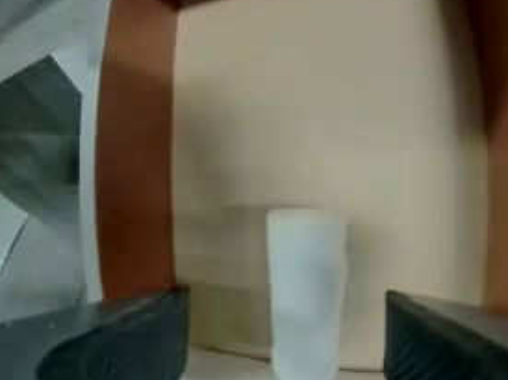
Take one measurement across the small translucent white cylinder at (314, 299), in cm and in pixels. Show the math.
Physical span: about 2.9 cm
Edges: (268, 301), (343, 298)
Span in the image = sqrt((343 - 268)^2 + (301 - 298)^2) = 75 px
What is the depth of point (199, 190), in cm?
15.2
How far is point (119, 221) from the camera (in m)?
0.119
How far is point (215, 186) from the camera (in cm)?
14.9
